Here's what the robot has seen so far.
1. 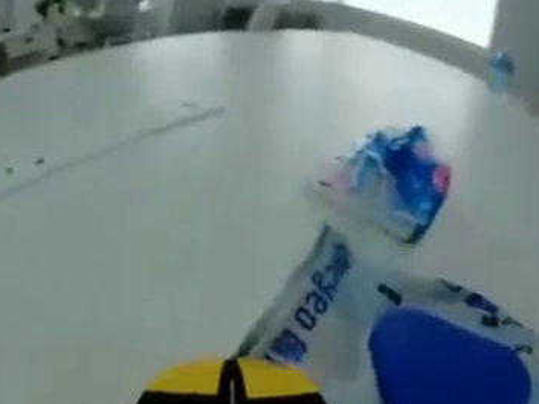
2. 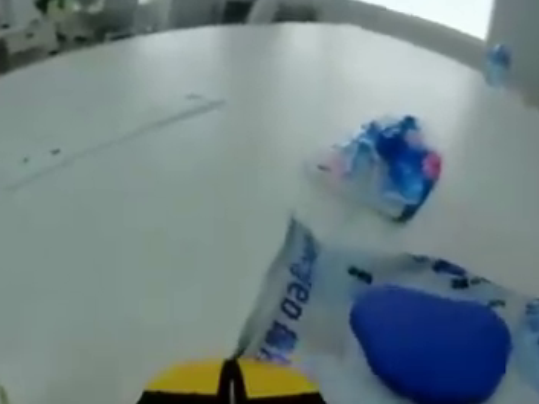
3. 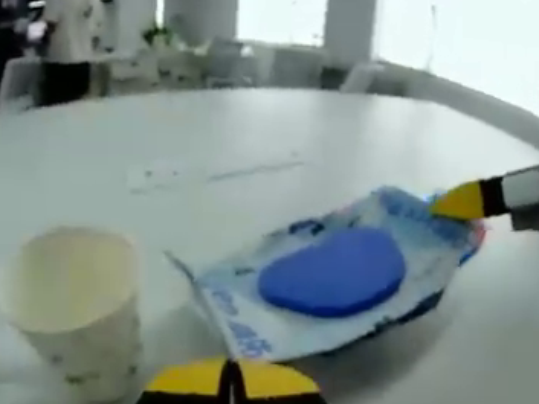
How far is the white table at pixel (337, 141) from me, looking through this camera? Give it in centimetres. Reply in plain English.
Depth: 61.1cm.

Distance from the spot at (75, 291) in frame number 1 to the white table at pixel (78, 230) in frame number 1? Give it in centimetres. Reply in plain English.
About 5.3cm apart.

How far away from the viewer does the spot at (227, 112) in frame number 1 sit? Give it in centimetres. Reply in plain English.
Approximately 37.4cm.

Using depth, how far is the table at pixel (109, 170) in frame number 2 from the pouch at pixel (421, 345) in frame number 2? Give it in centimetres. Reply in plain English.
~26.6cm

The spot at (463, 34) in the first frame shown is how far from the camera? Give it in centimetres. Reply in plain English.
I'd say 164.8cm.

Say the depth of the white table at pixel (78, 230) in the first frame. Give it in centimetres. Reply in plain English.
It's roughly 18.9cm from the lens.

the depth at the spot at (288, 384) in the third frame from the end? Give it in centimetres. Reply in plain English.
About 8.7cm.

